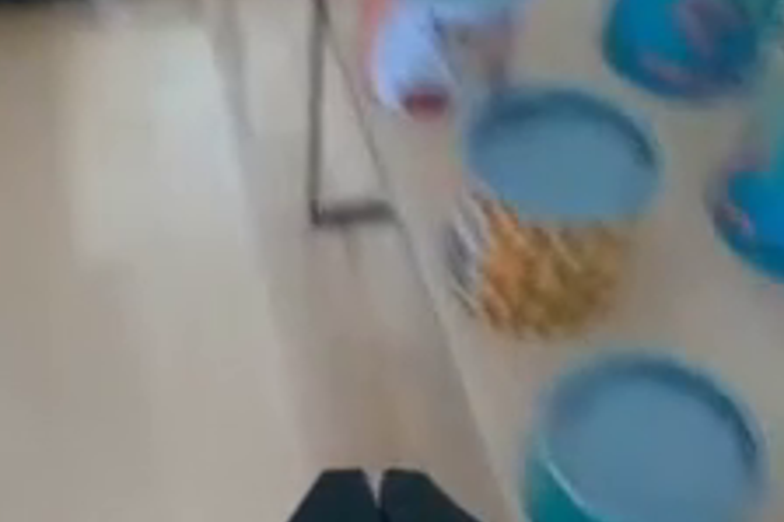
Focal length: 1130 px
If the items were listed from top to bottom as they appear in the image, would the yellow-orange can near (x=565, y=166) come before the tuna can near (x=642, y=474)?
Yes.
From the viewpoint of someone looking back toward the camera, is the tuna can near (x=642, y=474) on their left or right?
Left.
